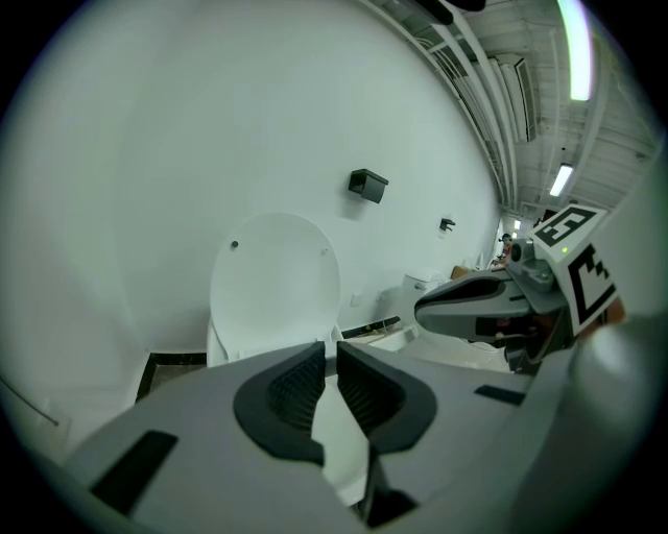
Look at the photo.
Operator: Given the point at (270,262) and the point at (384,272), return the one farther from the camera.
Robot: The point at (384,272).
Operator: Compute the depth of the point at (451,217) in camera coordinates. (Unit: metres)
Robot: Around 1.409m.
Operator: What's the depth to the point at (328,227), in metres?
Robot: Around 0.781m.
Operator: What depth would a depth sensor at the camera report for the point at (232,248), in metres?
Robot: Around 0.344m.
